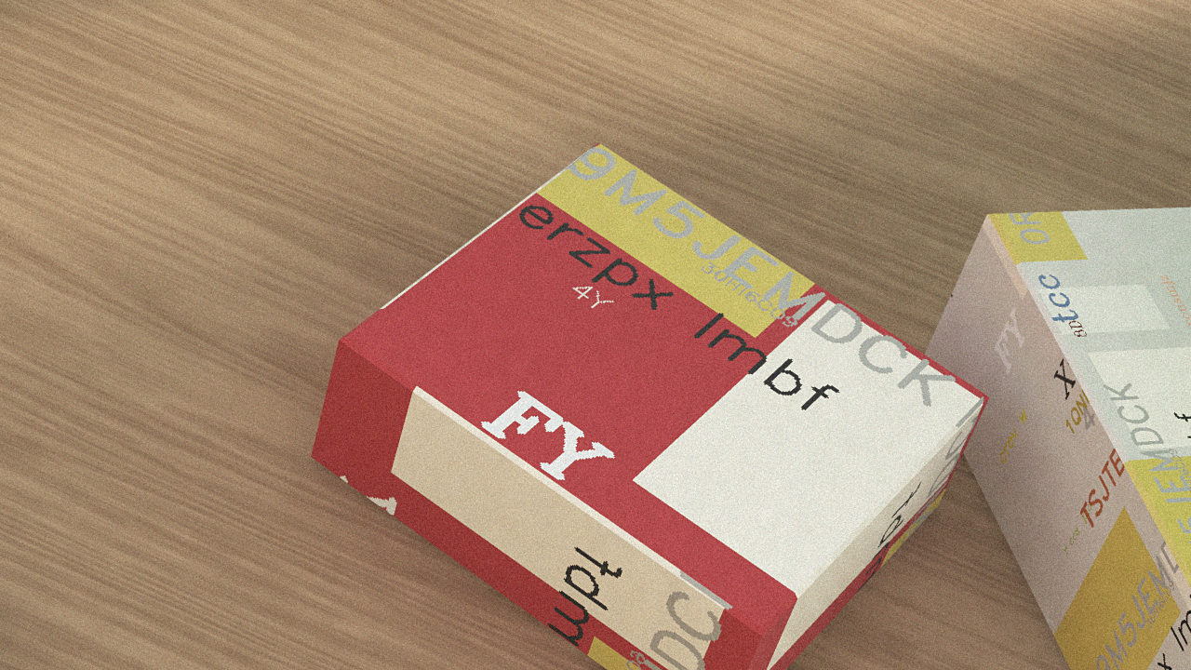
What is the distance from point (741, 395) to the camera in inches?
18.11

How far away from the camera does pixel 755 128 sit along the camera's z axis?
0.560 meters

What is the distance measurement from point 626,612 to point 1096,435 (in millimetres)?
86

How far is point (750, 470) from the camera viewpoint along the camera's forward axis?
0.448 m

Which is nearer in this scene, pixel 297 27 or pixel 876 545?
pixel 876 545

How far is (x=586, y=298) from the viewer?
46.8 cm

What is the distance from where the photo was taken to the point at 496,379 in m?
0.450

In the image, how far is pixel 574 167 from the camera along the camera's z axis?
49.2 centimetres

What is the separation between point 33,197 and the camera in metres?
0.497

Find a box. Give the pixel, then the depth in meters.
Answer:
(644, 426), 0.450 meters

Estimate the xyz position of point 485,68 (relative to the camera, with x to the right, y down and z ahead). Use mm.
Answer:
(-22, -53, 553)

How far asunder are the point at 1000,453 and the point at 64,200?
173 millimetres

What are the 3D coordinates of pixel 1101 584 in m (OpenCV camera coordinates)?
(0.084, 0.042, 0.463)

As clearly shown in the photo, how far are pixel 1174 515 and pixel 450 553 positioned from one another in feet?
0.387

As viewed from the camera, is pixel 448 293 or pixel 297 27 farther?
pixel 297 27

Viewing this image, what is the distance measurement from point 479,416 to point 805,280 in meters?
0.073

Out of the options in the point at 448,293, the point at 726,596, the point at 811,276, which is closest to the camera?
the point at 726,596

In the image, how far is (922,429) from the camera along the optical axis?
465 mm
